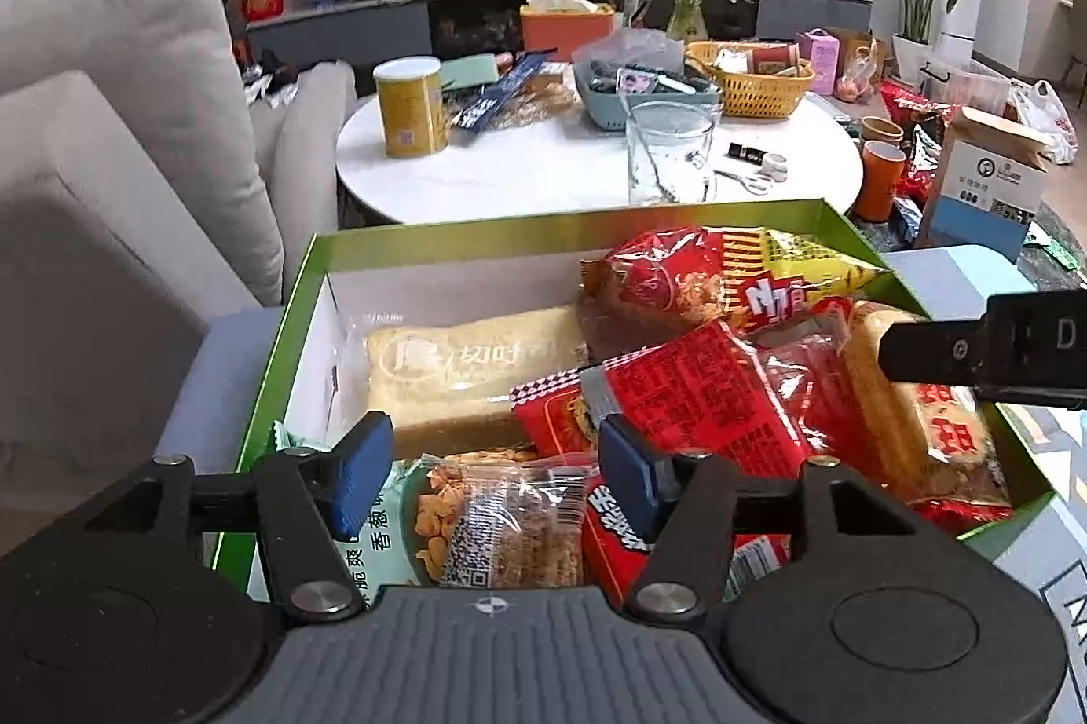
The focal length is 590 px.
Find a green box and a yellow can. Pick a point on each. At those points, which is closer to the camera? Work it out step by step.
Green box: at (445, 274), depth: about 29.7 cm
Yellow can: at (415, 129), depth: about 72.3 cm
Compare the depths: 29.7 < 72.3
Answer: green box
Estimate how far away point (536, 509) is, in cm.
15.4
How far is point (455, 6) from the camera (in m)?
2.000
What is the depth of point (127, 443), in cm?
54.5
